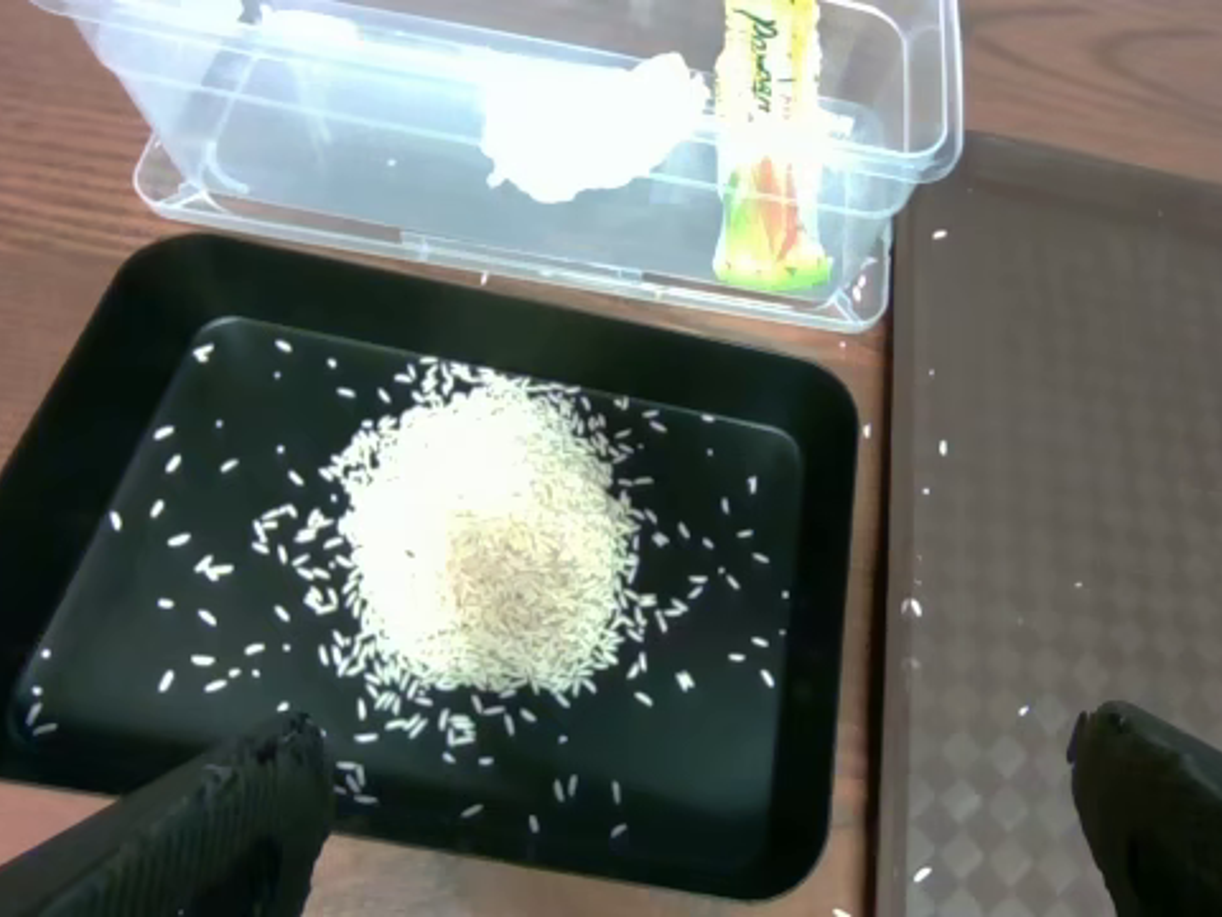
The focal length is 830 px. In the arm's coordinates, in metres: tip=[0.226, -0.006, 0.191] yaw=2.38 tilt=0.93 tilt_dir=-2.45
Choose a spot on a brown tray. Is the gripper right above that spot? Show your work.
Brown tray: at (1195, 487)
Spot straight below the gripper: (591, 828)
Gap right in the image ≈ 0.257 m
Gap up in the image ≈ 0.142 m
Image right, in the arm's axes = (cos(yaw), sin(yaw)) = (cos(2.38), sin(2.38)) = (-0.724, 0.690)
Image up, in the arm's axes = (-sin(yaw), cos(yaw)) = (-0.690, -0.724)
Move = gap right × image right + gap up × image up = 0.257 × (-0.724, 0.690) + 0.142 × (-0.690, -0.724) = (-0.284, 0.075) m
Goal = tip + move = (0.226, -0.006) + (-0.284, 0.075) = (-0.058, 0.069) m
Length of the move = √((-0.284)² + 0.075²) = 0.294 m
Lined up (within 0.02 m)? 0.294 ≥ 0.02, so no
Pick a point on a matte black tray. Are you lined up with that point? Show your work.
Matte black tray: at (42, 620)
Spot straight below the gripper: (591, 828)
Gap right in the image ≈ -0.186 m
Gap up in the image ≈ 0.059 m
Image right, in the arm's axes = (cos(yaw), sin(yaw)) = (cos(2.38), sin(2.38)) = (-0.724, 0.690)
Image up, in the arm's axes = (-sin(yaw), cos(yaw)) = (-0.690, -0.724)
Move = gap right × image right + gap up × image up = -0.186 × (-0.724, 0.690) + 0.059 × (-0.690, -0.724) = (0.094, -0.171) m
Goal = tip + move = (0.226, -0.006) + (0.094, -0.171) = (0.320, -0.177) m
Length of the move = √(0.094² + (-0.171)²) = 0.195 m
Lined up (within 0.02 m)? 0.195 ≥ 0.02, so no
